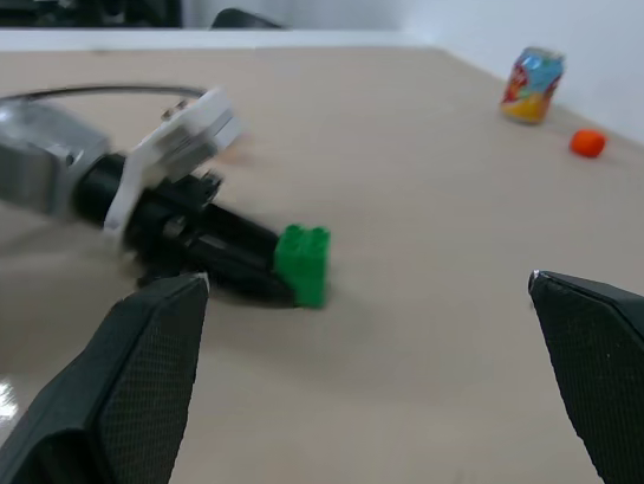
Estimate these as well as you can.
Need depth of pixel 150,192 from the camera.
about 0.270 metres

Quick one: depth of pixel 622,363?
about 0.071 metres

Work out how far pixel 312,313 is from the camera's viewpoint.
about 0.298 metres

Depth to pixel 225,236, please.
about 0.288 metres

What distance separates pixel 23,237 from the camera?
about 0.318 metres

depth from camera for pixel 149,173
about 0.260 metres

